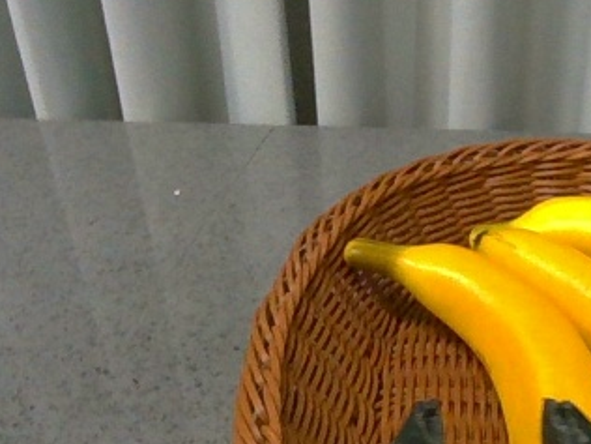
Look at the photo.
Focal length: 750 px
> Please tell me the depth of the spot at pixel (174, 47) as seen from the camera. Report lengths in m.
0.670 m.
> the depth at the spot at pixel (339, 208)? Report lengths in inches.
14.3 in.
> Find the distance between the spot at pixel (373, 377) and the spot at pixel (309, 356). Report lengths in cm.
4.6 cm.
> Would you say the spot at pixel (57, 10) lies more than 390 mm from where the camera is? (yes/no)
Yes.
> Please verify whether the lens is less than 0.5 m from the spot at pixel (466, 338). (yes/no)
Yes.
